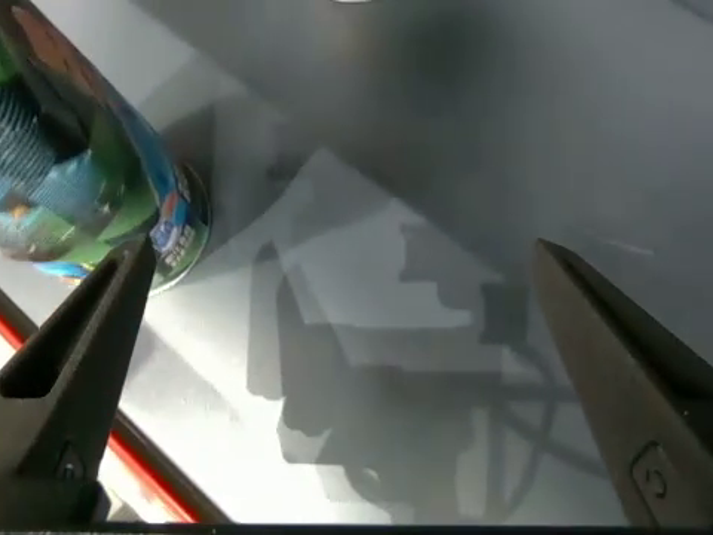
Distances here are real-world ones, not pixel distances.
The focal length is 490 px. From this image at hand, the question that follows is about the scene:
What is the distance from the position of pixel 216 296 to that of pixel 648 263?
18.5 cm

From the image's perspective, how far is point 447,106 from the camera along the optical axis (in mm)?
235

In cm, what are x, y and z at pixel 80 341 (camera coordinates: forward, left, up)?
(8.0, 4.7, -1.3)

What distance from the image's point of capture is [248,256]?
0.711 feet

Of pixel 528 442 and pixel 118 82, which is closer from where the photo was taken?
pixel 528 442

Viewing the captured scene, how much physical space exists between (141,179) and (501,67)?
17.9 cm

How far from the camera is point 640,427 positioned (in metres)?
0.08

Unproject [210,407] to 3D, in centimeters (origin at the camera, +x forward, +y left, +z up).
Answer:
(20.0, 6.2, -5.9)

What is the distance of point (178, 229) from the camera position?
0.585 ft

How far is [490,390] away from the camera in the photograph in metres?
0.20

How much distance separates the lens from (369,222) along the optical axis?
0.725ft

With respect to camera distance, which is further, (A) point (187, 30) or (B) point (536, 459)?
(A) point (187, 30)

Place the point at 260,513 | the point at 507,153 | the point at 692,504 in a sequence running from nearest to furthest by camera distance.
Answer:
the point at 692,504, the point at 260,513, the point at 507,153

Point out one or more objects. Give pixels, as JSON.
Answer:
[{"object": "can", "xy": [30, 164]}]

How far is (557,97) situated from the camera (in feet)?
0.77

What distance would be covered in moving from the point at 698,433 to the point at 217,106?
0.742 ft

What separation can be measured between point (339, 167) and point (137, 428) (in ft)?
0.48

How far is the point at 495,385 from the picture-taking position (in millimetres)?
203
